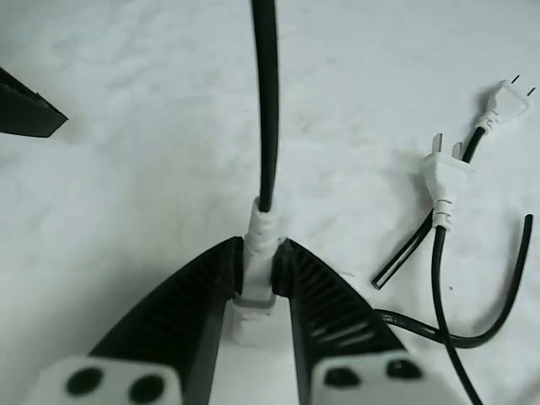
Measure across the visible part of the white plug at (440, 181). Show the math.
True size: about 2.2 cm
Endpoints: (423, 175), (463, 189)
Size in the image = sqrt((463 - 423)^2 + (189 - 175)^2) = 42 px
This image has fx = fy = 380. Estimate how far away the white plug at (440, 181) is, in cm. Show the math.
Distance from the camera = focal length * true size / size in the image = 380 * 2.2 / 42 = 19.9 cm
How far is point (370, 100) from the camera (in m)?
0.239
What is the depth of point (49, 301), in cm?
15.0
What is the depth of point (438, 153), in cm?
21.8
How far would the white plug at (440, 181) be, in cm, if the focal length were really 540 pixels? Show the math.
Distance from the camera = focal length * true size / size in the image = 540 * 2.2 / 42 = 28.3 cm
